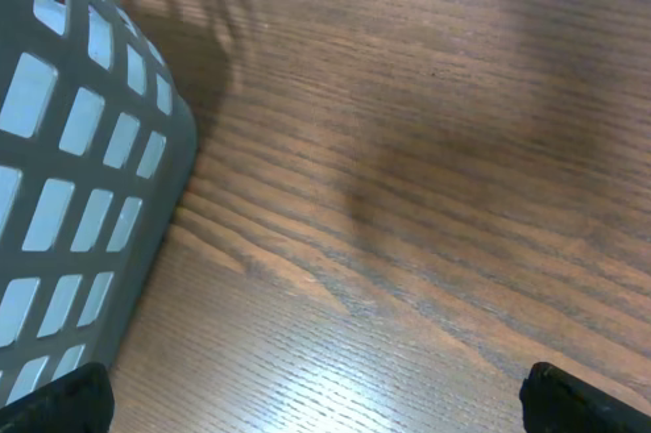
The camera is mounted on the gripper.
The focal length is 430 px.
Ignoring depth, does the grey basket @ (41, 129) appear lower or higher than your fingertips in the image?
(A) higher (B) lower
(A) higher
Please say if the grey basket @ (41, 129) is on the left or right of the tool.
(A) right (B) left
(B) left
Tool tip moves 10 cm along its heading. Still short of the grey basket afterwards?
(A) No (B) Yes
(A) No
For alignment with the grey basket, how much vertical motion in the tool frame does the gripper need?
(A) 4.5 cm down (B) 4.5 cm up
(B) 4.5 cm up
